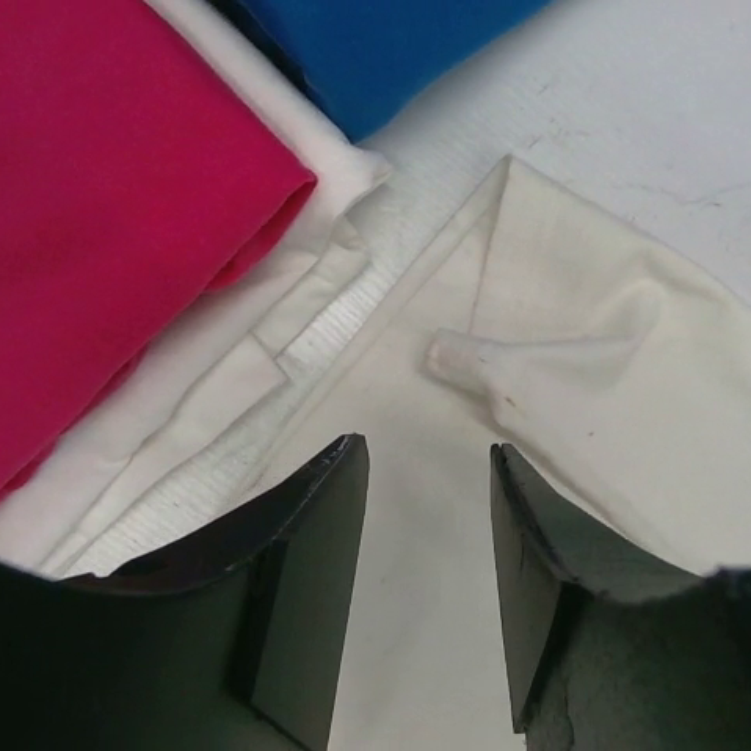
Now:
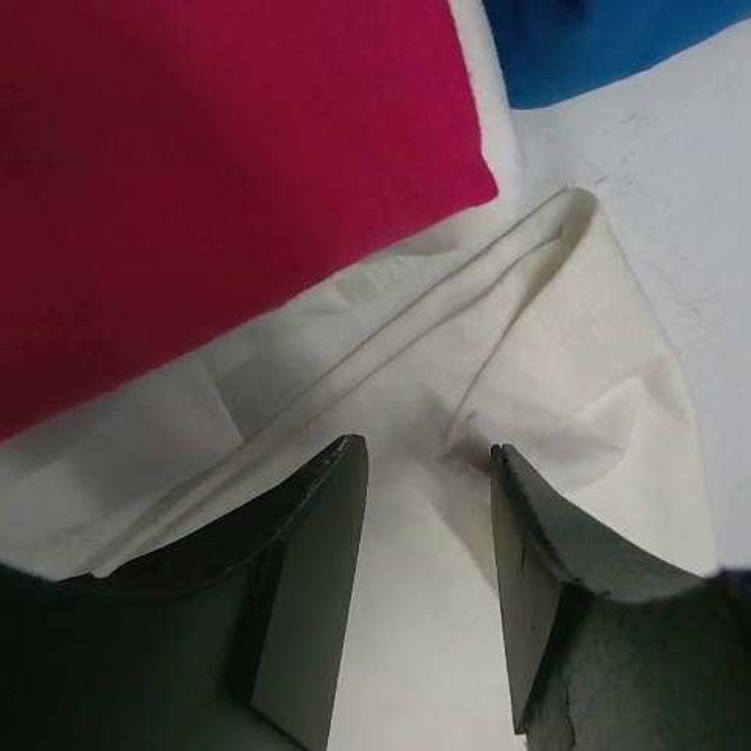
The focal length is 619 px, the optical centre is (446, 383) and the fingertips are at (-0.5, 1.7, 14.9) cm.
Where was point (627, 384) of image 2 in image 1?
[637, 286]
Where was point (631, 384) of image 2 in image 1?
[641, 285]
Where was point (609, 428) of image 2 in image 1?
[631, 328]
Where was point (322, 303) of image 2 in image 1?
[319, 290]
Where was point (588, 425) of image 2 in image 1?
[607, 329]
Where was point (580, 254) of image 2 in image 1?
[510, 200]
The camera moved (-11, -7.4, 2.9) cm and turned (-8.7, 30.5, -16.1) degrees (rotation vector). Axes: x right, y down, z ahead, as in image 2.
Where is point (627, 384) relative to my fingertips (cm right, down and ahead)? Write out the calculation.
Same point in image 1: (637, 286)
Lens distortion: small
Without the rotation = (637, 286) rotated by (8.7, -30.5, 16.1) degrees = (337, 201)
Shift in x = 337 - 627 = -290 px
Pixels from centre = 337 - 446 = -109 px
Depth = (focal length * move right - pixels from centre * move ahead) / shift = (619 * (-11) - (-109) * 2.9) / (-290) = (-6809 - (-316.1)) / (-290) = -6492.9 / (-290) = 22.4 cm
Right of the camera = (x - centre x) * depth / focal length = (627 - 446) * 22.4 / 619 = 6.5 cm
Down from the camera = (y - centre y) * depth / focal length = (384 - 383) * 22.4 / 619 = 0.0 cm
Offset = (right, down, depth) - fingertips = (6.5, 0.0, 22.4) - (-0.5, 1.7, 14.9) = (7.0, -1.7, 7.5) cm
If I closed now, would that point be between the fingertips? no
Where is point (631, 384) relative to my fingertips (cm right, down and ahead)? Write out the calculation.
Same point in image 1: (641, 285)
Lens distortion: small
Without the rotation = (641, 285) rotated by (8.7, -30.5, 16.1) degrees = (341, 201)
Shift in x = 341 - 631 = -290 px
Pixels from centre = 341 - 446 = -105 px
Depth = (focal length * move right - pixels from centre * move ahead) / shift = (619 * (-11) - (-105) * 2.9) / (-290) = (-6809 - (-304.5)) / (-290) = -6504.5 / (-290) = 22.4 cm
Right of the camera = (x - centre x) * depth / focal length = (631 - 446) * 22.4 / 619 = 6.7 cm
Down from the camera = (y - centre y) * depth / focal length = (384 - 383) * 22.4 / 619 = 0.0 cm
Offset = (right, down, depth) - fingertips = (6.7, 0.0, 22.4) - (-0.5, 1.7, 14.9) = (7.2, -1.7, 7.5) cm
If I closed now, would that point be between the fingertips? no
